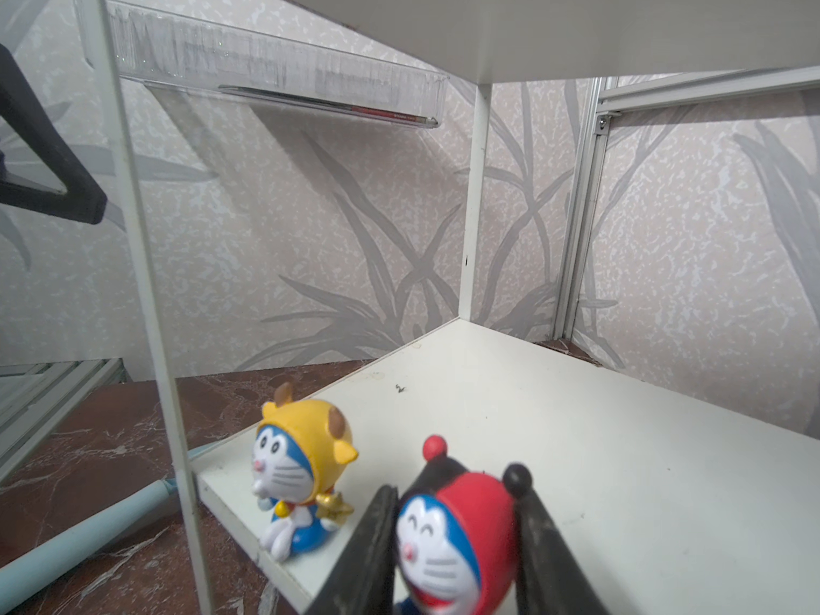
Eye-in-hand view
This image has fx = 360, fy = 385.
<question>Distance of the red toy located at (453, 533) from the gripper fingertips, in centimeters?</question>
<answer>About 2.2 cm straight-line.</answer>
